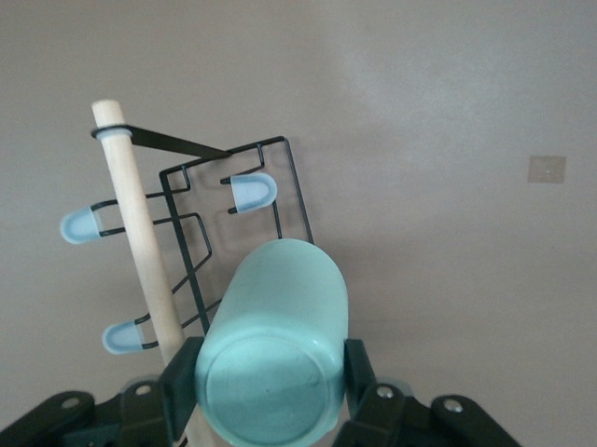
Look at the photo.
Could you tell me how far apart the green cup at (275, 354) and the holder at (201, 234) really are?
The distance is about 256 mm.

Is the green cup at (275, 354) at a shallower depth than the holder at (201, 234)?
Yes

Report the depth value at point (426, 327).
Estimated at 343 mm.

